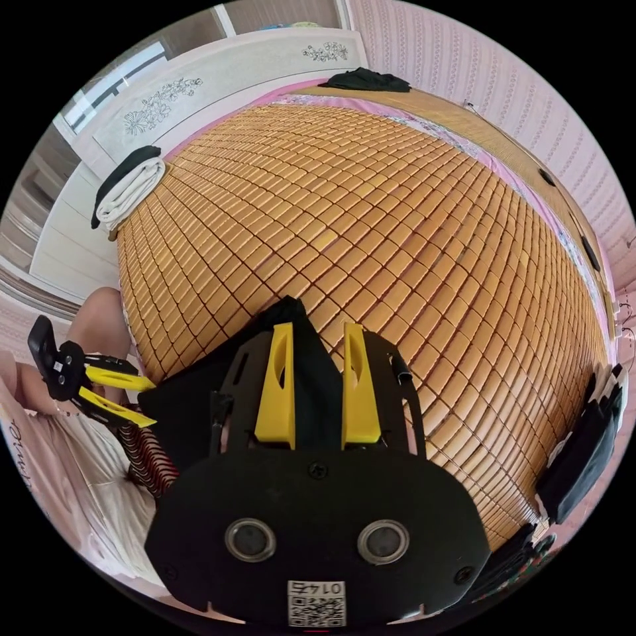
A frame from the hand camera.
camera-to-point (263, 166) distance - 25.7 cm.
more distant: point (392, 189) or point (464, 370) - Point (392, 189).
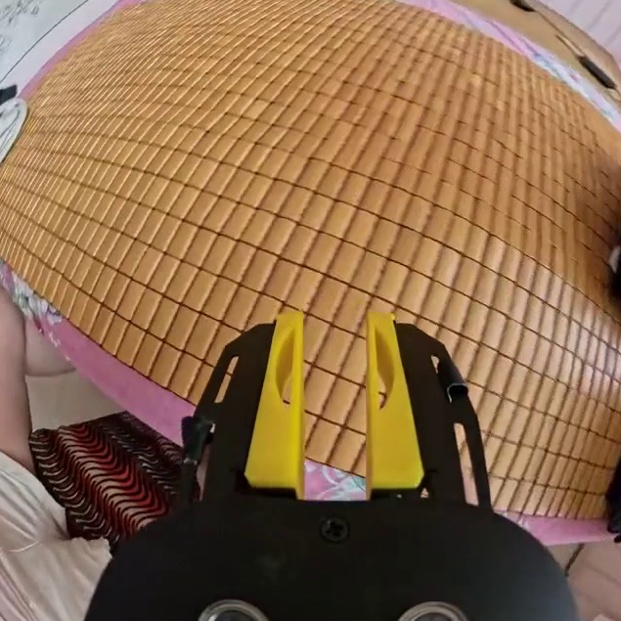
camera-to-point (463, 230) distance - 22.9 cm.
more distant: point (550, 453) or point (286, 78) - Point (286, 78).
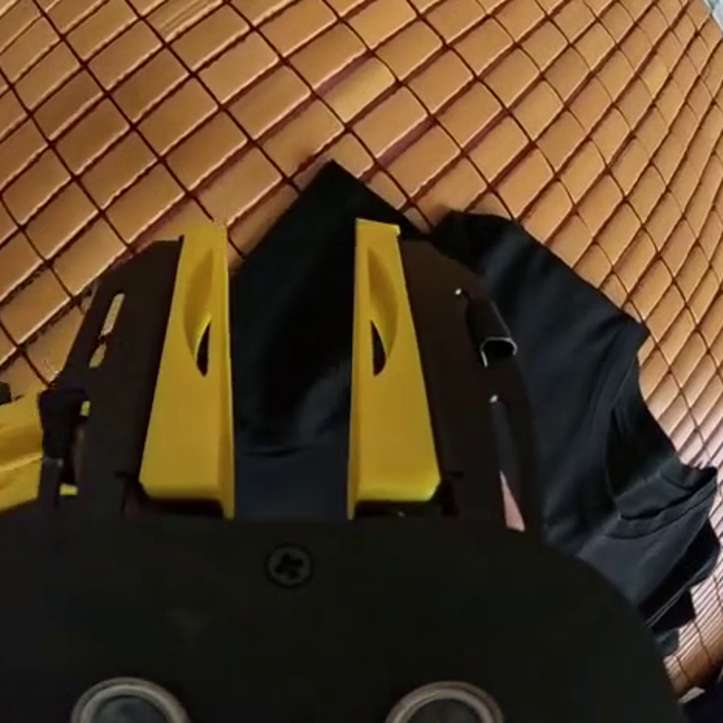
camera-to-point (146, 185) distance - 15.7 cm.
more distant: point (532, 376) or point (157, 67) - Point (532, 376).
